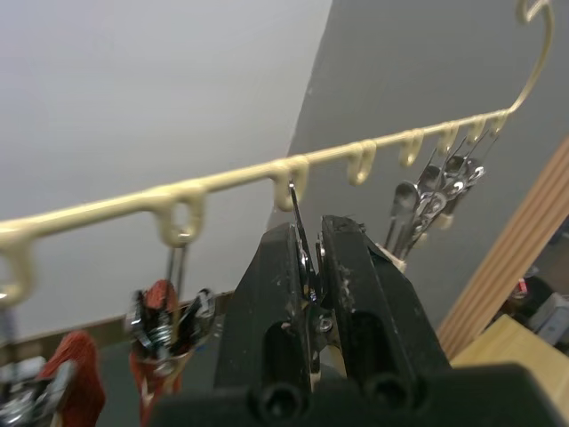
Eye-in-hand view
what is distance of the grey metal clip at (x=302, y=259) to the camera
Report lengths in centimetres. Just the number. 8.7
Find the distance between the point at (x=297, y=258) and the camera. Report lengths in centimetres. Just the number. 8.3
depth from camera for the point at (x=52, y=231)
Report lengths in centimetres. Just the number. 8.5
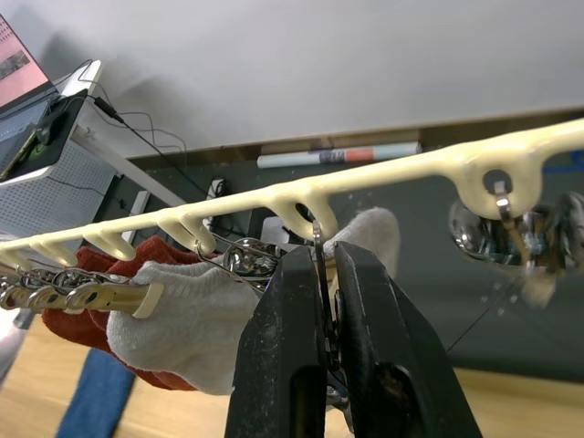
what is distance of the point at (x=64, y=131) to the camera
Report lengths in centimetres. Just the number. 94.4
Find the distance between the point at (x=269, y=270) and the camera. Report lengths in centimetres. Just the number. 10.9
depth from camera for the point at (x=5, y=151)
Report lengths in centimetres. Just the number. 101.2
